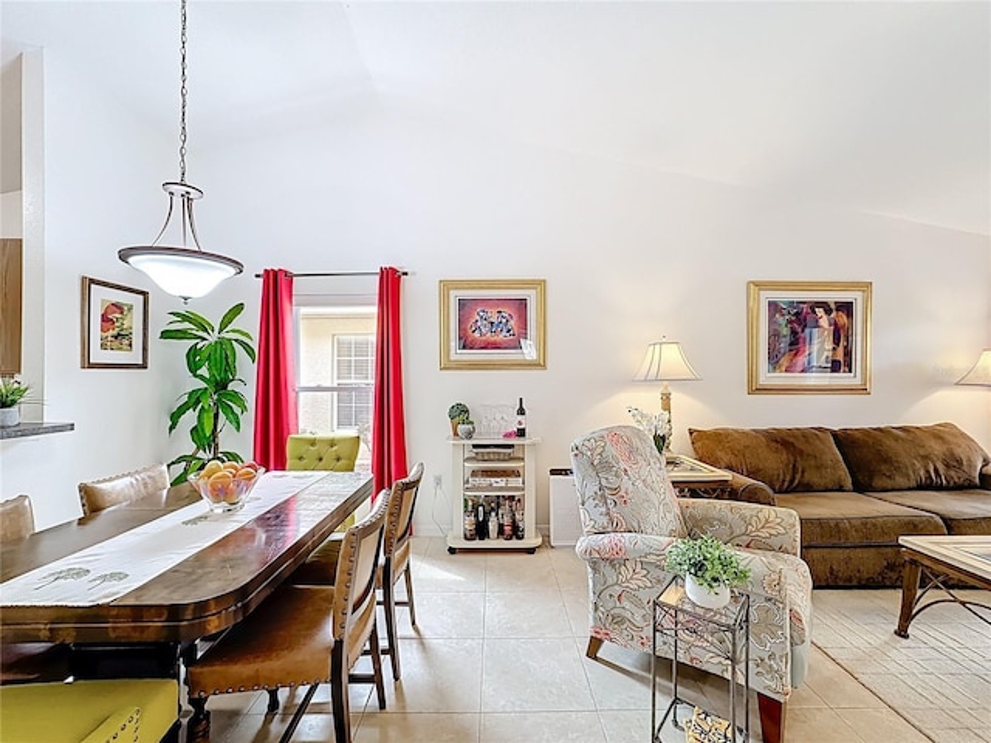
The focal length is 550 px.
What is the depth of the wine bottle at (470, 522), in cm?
406.2
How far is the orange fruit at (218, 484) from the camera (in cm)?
223.4
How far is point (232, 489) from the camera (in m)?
2.260
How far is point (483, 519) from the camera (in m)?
4.102
